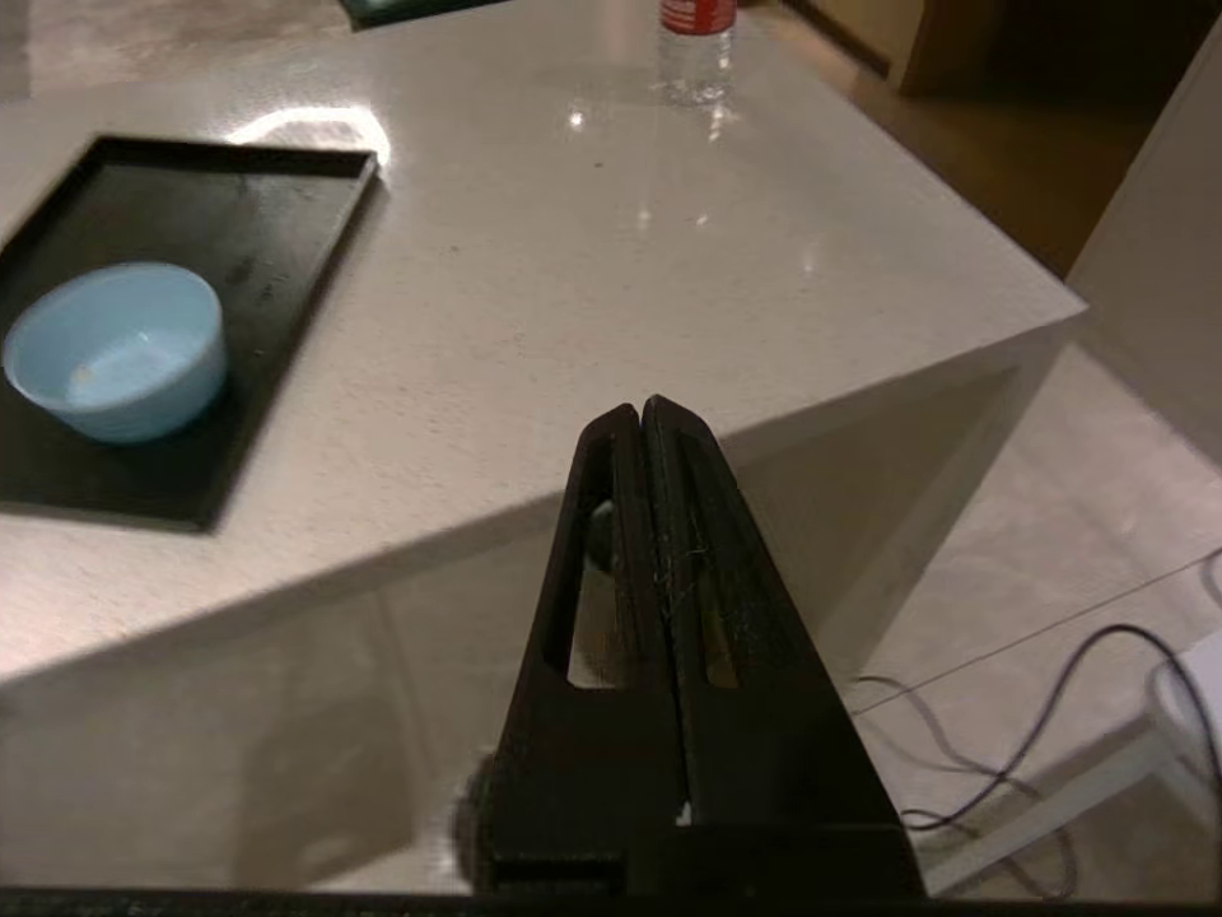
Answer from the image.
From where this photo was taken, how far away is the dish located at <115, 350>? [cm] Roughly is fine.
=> 53
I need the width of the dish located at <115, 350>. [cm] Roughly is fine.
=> 13
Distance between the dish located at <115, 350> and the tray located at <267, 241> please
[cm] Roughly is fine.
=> 14
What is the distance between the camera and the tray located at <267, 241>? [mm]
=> 603
